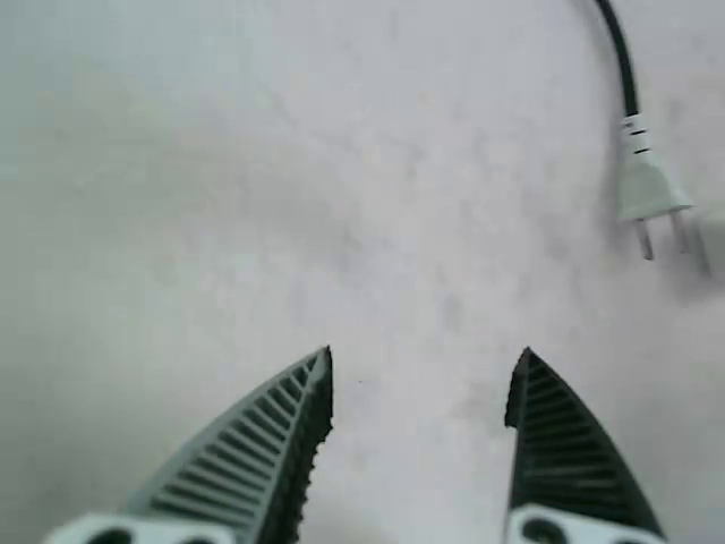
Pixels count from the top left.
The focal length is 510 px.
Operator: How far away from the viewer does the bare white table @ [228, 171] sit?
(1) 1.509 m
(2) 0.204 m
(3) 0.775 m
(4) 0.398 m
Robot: (2)
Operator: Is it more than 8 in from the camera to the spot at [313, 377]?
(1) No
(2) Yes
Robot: (1)
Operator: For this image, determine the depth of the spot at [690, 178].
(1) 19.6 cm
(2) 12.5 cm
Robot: (1)
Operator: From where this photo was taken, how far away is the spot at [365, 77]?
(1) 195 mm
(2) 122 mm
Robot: (1)
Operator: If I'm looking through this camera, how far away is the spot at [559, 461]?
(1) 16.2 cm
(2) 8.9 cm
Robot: (2)
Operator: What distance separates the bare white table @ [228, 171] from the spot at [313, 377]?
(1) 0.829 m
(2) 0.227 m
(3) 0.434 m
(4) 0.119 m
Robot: (4)
